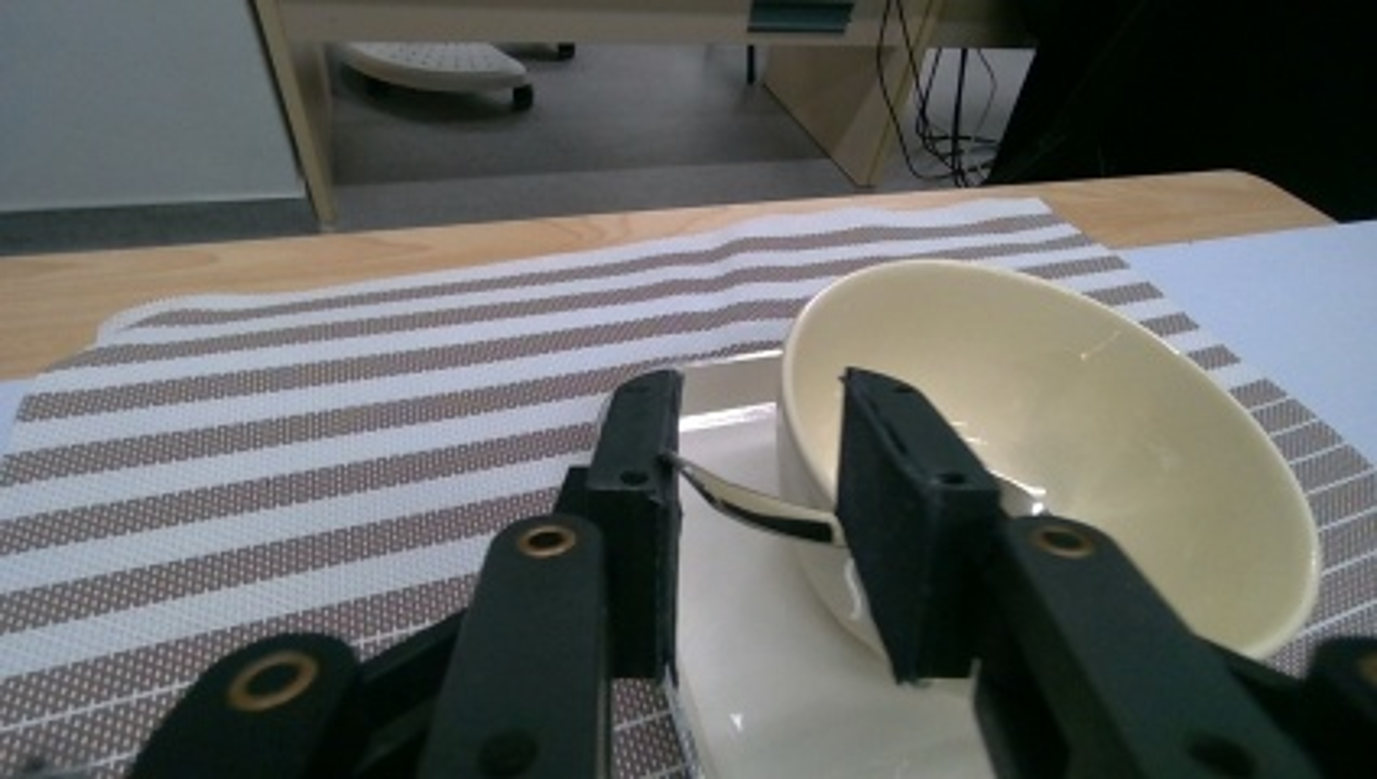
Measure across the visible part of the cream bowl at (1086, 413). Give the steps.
Physical size ≈ 11.8 cm
Opposite edges: (788, 346), (1314, 525)
Size in the image = √((1314 - 788)² + (525 - 346)²) = 556 px
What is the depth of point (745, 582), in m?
0.20
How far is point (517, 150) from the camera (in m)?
1.46
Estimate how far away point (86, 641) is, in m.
0.16
